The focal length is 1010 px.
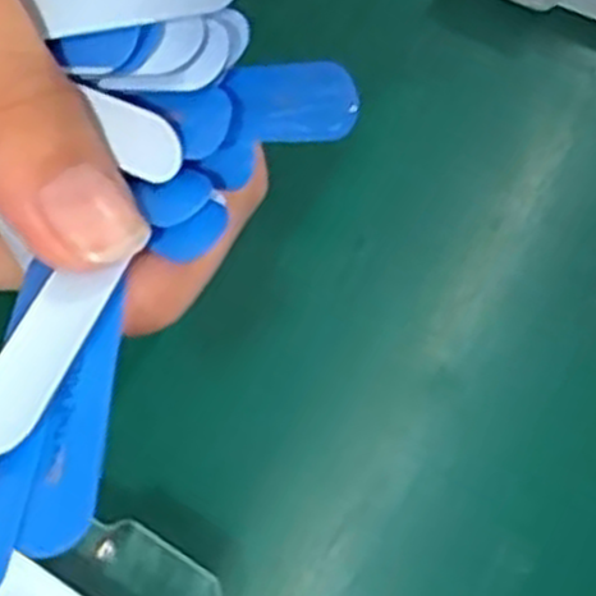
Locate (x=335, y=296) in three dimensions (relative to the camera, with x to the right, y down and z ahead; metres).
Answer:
(0.008, -0.001, 0.206)

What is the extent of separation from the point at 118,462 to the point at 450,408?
65 millimetres

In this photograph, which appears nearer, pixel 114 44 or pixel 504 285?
pixel 114 44

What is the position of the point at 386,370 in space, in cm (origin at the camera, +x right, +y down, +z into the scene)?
(1.7, 1.4, 20.2)

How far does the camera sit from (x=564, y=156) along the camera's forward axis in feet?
0.719

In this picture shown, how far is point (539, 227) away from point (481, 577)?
7.1 cm

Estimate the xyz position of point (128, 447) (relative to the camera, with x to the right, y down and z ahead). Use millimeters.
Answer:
(-32, 27, 190)

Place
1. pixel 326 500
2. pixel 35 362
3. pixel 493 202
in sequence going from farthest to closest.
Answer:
1. pixel 493 202
2. pixel 326 500
3. pixel 35 362

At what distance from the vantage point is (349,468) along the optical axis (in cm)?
19.6

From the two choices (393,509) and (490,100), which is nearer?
(393,509)

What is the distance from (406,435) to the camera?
200 millimetres

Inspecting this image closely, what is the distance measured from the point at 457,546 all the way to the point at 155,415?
6.1 cm

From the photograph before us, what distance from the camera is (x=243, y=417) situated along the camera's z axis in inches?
7.74

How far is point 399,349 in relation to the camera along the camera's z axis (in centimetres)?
20.4

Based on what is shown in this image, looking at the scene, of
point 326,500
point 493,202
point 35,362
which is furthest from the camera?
point 493,202

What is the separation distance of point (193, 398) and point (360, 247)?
0.045 metres

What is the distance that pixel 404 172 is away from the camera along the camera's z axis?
8.40 inches

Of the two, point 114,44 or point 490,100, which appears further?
point 490,100

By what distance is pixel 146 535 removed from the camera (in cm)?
18.3

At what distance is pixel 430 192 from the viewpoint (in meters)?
0.213

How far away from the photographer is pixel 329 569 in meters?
0.188

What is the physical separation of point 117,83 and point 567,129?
122 millimetres
